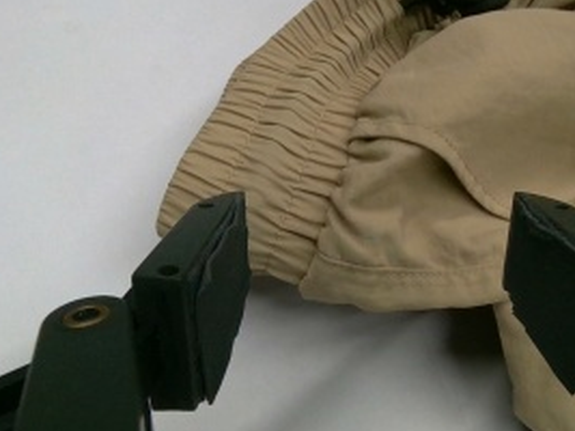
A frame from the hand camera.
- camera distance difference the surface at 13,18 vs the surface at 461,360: 74 mm
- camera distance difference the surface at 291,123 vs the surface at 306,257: 27 mm
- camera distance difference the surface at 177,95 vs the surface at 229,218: 128 mm
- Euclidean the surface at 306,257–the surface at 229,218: 62 mm
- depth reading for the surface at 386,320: 166 mm
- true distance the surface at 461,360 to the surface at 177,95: 166 mm
